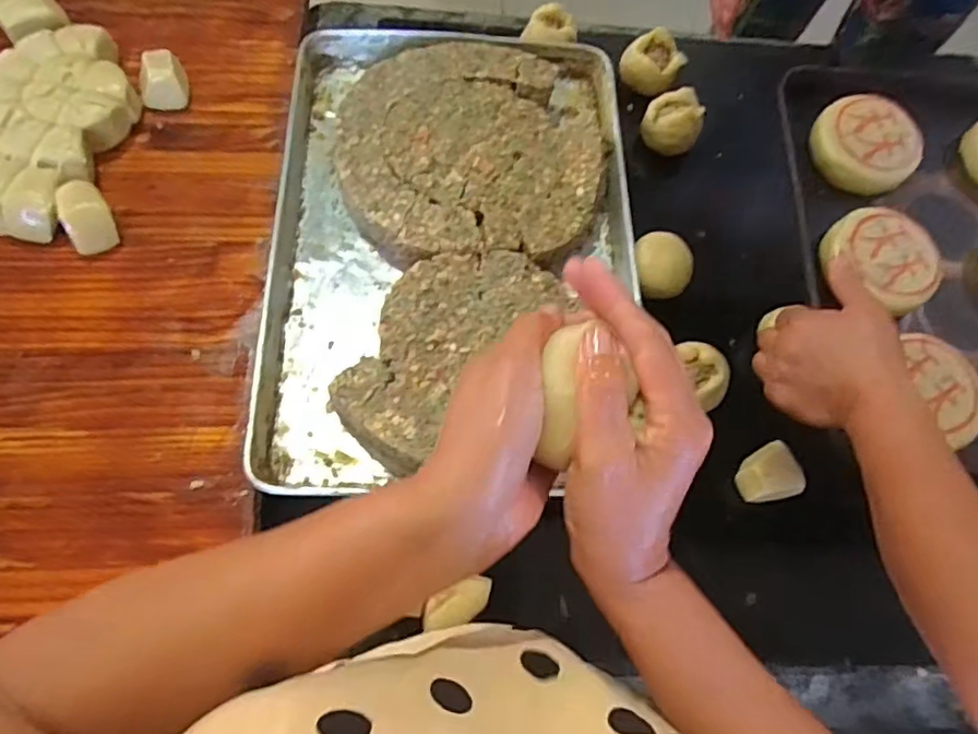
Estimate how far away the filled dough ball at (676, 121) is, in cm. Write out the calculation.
Opposite edges: (673, 90), (673, 156)
Physical size: about 8.6 cm
Apparent size = 156 - 90 = 66 px
Focal length: about 640 px
Distance from the camera = focal length * physical size / apparent size = 640 * 8.6 / 66 = 83.4 cm
